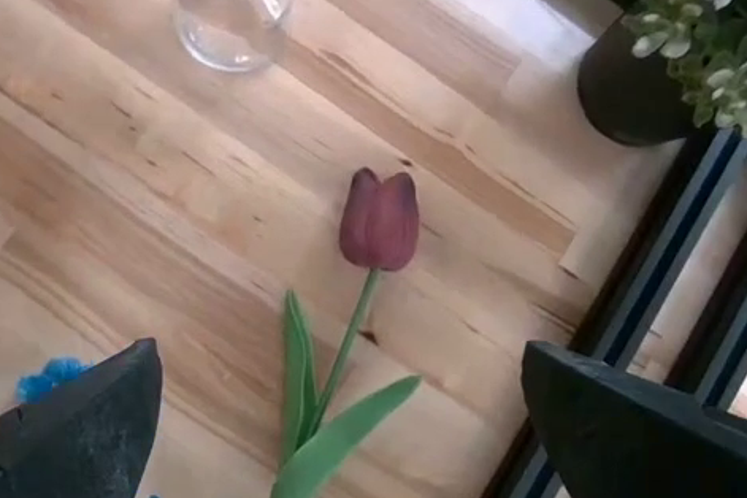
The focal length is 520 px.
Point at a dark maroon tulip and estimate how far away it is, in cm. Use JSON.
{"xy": [379, 229], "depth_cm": 22.7}
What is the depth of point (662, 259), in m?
0.25
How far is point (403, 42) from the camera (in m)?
0.27
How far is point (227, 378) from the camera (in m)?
0.25
